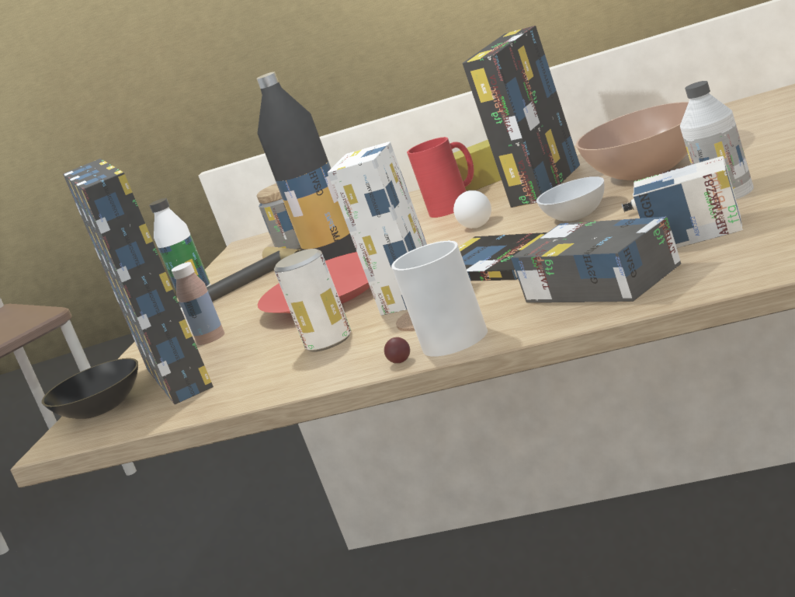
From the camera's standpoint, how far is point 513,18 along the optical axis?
4.539 meters

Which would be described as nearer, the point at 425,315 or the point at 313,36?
the point at 425,315

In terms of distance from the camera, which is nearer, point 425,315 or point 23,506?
point 425,315

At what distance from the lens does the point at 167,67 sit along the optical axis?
183.79 inches

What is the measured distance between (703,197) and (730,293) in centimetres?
20.7

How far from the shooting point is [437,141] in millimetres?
2327

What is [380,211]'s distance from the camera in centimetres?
187.1

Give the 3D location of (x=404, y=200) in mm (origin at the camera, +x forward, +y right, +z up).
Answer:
(1916, 9, 131)

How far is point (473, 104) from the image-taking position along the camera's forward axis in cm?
245.5

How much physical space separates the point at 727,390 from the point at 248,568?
3.420ft

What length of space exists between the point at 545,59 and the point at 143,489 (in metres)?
1.771

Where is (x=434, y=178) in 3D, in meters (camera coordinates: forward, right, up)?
(2.283, 0.059, 0.191)

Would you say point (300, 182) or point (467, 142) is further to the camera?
point (467, 142)

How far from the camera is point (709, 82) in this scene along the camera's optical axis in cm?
235.1

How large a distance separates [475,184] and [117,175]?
2.485ft

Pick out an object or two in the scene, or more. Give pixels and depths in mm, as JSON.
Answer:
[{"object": "bottle", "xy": [197, 305], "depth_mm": 2073}, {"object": "ball", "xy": [397, 350], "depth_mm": 1712}]

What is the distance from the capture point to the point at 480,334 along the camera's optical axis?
1.709 m

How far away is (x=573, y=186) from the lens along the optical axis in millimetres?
2085
